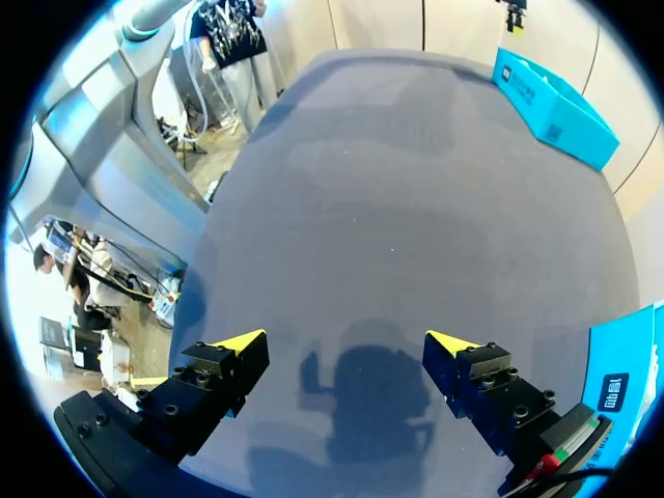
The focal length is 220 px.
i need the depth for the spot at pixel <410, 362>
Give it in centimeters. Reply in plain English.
The depth is 20.0 cm.
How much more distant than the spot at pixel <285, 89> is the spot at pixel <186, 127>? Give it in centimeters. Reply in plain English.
The gap is 102.4 cm.
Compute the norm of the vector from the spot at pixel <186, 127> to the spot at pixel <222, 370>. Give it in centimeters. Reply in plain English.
Approximately 252.9 cm.
